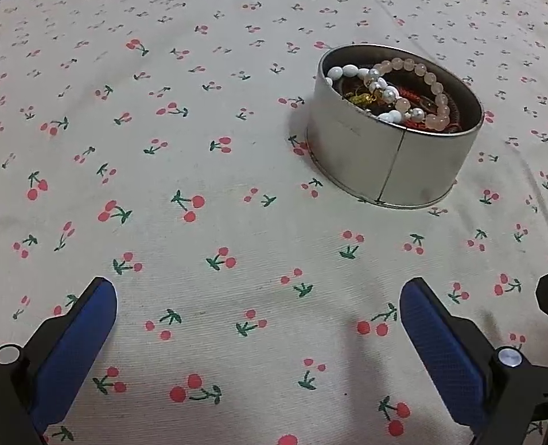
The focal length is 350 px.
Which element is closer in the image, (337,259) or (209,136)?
(337,259)

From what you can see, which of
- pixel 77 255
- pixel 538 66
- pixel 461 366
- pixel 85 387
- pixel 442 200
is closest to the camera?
pixel 461 366

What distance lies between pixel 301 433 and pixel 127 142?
0.556 ft

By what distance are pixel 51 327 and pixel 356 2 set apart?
1.297 ft

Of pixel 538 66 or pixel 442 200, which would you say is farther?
pixel 538 66

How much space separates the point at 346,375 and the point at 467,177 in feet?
0.460

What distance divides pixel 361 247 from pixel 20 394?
143mm

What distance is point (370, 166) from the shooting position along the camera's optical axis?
167mm

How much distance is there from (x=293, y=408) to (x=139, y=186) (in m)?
0.125

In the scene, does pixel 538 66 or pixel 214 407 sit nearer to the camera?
pixel 214 407

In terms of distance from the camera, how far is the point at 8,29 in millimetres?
270

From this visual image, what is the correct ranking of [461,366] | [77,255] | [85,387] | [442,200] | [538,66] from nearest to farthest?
[461,366], [85,387], [77,255], [442,200], [538,66]

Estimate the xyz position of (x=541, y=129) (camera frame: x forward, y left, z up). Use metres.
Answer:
(0.211, -0.211, 0.065)

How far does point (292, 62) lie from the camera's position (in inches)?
9.85

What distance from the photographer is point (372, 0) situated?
329 mm

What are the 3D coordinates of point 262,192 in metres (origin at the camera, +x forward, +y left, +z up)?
(0.172, 0.006, 0.015)

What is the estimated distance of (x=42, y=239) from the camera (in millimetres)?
149

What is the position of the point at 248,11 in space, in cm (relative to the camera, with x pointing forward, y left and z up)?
(29.5, 2.3, 20.1)

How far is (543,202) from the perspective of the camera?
18.1cm

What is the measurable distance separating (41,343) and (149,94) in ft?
0.594

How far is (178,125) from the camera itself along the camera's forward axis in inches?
7.67

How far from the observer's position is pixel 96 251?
5.83 inches

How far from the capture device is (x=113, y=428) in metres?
0.107
